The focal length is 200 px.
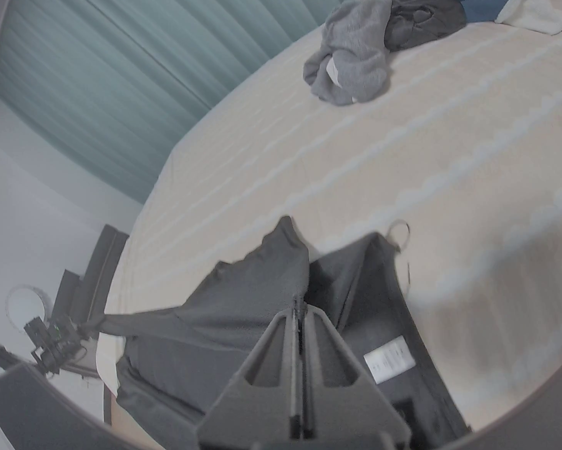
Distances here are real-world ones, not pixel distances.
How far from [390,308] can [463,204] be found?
99mm

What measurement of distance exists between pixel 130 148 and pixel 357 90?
208.5 centimetres

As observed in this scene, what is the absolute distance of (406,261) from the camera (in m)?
0.135

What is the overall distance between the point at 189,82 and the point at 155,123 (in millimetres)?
488

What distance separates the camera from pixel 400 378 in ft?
0.334

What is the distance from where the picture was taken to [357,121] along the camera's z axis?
233mm

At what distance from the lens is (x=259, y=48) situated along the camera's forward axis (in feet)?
3.260

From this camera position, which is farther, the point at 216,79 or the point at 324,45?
the point at 216,79

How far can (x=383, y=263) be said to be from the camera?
0.143 metres

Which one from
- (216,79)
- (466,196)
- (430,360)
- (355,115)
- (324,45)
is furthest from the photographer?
(216,79)

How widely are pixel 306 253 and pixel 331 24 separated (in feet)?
1.216

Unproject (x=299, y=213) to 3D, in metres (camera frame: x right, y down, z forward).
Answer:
(0.021, -0.013, 0.228)

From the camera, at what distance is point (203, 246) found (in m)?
0.344

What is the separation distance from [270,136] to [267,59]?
3.772ft

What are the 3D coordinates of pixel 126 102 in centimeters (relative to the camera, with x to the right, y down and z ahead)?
(-125.2, -93.1, 118.1)

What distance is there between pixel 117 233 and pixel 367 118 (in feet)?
8.369

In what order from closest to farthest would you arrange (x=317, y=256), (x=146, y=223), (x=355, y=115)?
(x=317, y=256)
(x=355, y=115)
(x=146, y=223)

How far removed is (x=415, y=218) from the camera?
0.464ft

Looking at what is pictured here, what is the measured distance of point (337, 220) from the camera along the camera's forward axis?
7.50 inches

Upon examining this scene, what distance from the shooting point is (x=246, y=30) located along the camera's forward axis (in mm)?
890

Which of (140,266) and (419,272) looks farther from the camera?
(140,266)

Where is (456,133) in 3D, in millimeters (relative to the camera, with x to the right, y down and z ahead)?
(170, -86, 137)

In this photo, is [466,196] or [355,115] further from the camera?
[355,115]
